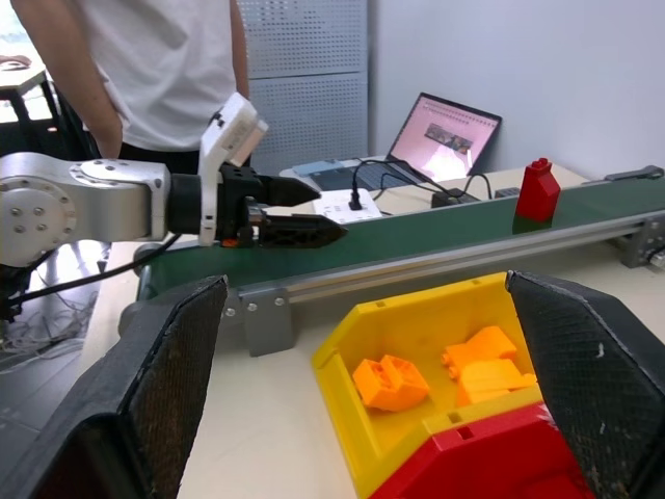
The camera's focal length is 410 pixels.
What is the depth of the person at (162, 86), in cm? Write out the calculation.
True span ~ 40.3 cm
Edges: (56, 86), (247, 86)
Span in the image = 247 - 56 = 191 px
Depth = focal length * true span / span in the image = 410 * 40.3 / 191 = 86.5 cm
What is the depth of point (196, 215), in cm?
33.2
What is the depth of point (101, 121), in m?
0.827
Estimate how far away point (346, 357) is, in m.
0.334
